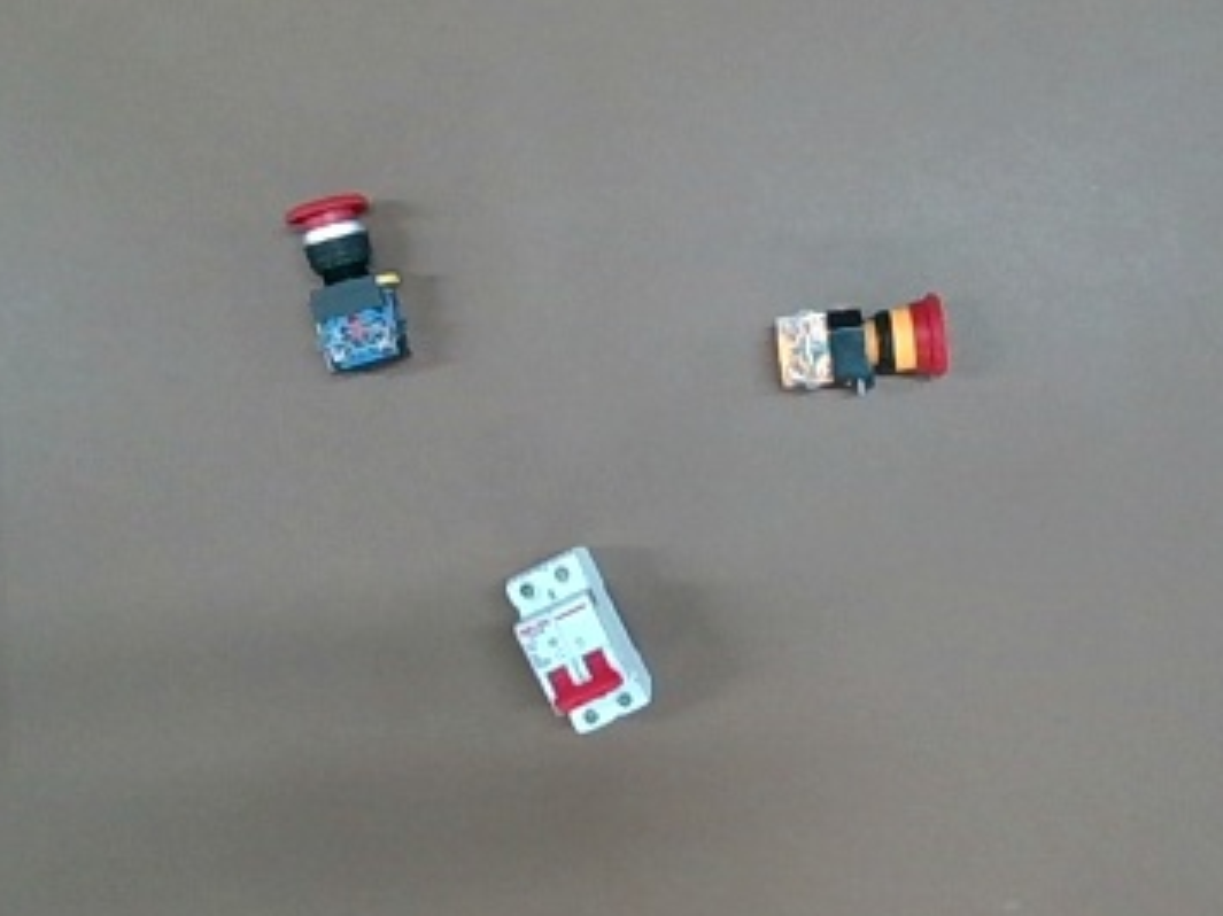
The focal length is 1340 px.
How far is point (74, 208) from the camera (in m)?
0.631
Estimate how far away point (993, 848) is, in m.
0.653
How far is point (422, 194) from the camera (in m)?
0.629
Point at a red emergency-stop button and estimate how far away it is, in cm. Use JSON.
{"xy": [346, 284], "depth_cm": 60.4}
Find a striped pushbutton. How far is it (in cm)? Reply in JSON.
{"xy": [866, 346], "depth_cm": 60.8}
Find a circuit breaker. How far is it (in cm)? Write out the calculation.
Pixel: (577, 645)
Edges: (537, 565), (616, 722)
Apparent span = √((616 − 537)² + (722 − 565)²) = 176 px
Real span ≈ 7.9 cm
Distance from the camera = focal length × real span ÷ apparent span = 1340 × 7.9 ÷ 176 = 60.1 cm
